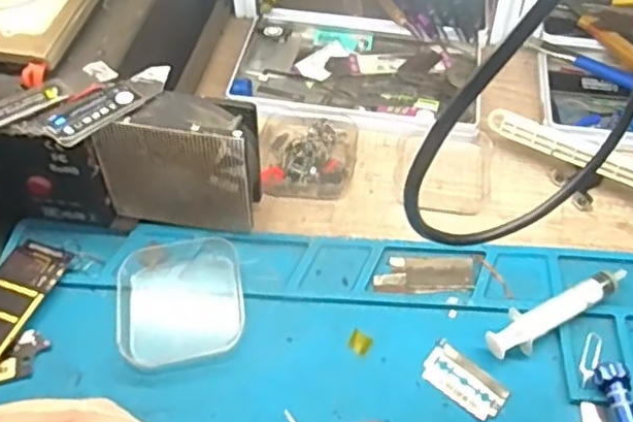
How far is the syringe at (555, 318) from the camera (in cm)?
35.9
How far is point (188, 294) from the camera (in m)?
0.350
